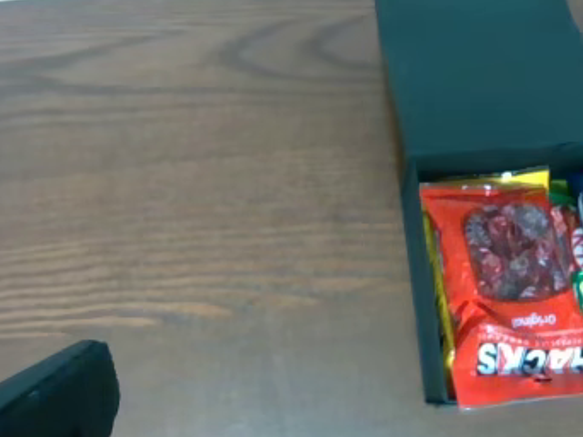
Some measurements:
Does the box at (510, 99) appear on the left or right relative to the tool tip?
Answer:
right
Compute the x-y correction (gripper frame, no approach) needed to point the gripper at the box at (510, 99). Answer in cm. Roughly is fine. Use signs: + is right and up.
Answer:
[12, -8]
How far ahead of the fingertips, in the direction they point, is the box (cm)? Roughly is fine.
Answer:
38
